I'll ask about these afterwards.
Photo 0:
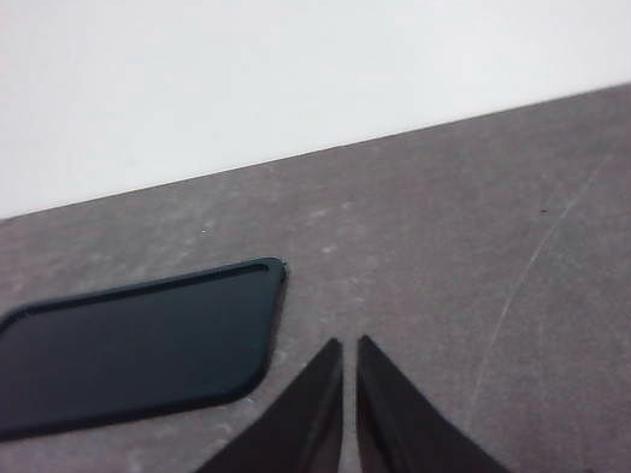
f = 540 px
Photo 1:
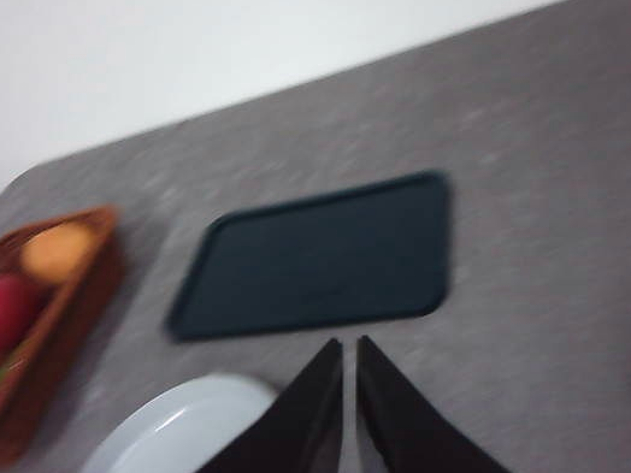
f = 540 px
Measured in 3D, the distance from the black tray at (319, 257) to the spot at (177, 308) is 5.7 inches.
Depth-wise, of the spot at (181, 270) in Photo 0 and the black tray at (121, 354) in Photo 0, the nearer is the black tray at (121, 354) in Photo 0.
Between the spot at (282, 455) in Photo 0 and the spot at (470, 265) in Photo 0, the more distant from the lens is the spot at (470, 265) in Photo 0.
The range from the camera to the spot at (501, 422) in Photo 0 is 10.9 inches.
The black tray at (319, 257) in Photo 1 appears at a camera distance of 19.2 inches.
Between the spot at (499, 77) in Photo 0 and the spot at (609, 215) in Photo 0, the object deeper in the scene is the spot at (499, 77) in Photo 0.
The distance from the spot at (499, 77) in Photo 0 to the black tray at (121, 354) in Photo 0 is 21.5 inches.
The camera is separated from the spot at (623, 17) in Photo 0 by 25.3 inches.
